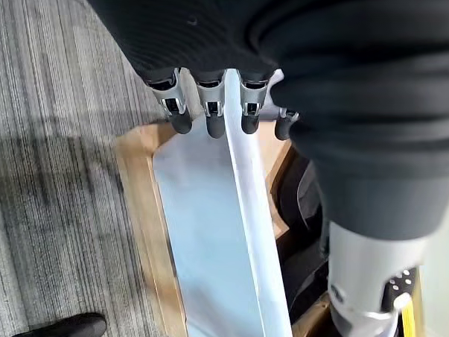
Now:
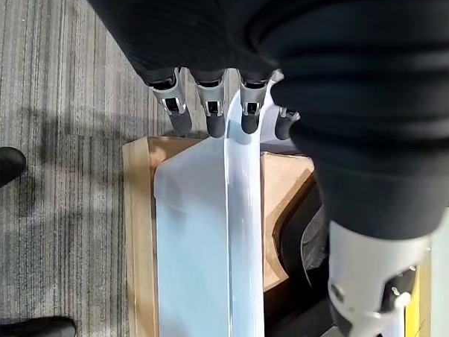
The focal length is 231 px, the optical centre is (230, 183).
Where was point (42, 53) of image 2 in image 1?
[15, 60]
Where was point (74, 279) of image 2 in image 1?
[92, 273]
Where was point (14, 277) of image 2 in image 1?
[35, 281]
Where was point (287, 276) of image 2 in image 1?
[287, 228]
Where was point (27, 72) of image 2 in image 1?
[4, 81]
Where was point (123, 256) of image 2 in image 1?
[134, 244]
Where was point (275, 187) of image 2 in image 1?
[267, 151]
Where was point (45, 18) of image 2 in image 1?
[10, 24]
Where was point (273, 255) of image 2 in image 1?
[274, 210]
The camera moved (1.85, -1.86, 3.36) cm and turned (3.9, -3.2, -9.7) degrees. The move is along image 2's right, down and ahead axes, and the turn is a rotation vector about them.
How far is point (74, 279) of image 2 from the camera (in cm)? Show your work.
Match in image 1: (92, 273)
Lens distortion: small
With the camera's turn undone = (92, 273) rotated by (-3.9, 3.2, 9.7) degrees = (92, 265)
Parallax in x = 92 - 74 = 18 px
Pixels from centre = 92 - 230 = -138 px
Depth = (focal length * move right - pixels from centre * move ahead) / parallax = (231 * 1.85 - (-138) * 3.36) / 18 = (427.35 - (-463.68)) / 18 = 891.03 / 18 = 49.5 cm
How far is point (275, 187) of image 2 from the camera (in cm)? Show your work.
Match in image 1: (267, 151)
Lens distortion: small
With the camera's turn undone = (267, 151) rotated by (-3.9, 3.2, 9.7) degrees = (284, 174)
Parallax in y = 174 - 187 = -13 px
Pixels from centre = 174 - 183 = -9 px
Depth = (focal length * move down - pixels from centre * move ahead) / parallax = (231 * (-1.86) - (-9) * 3.36) / (-13) = (-429.66 - (-30.24)) / (-13) = -399.42 / (-13) = 30.7 cm
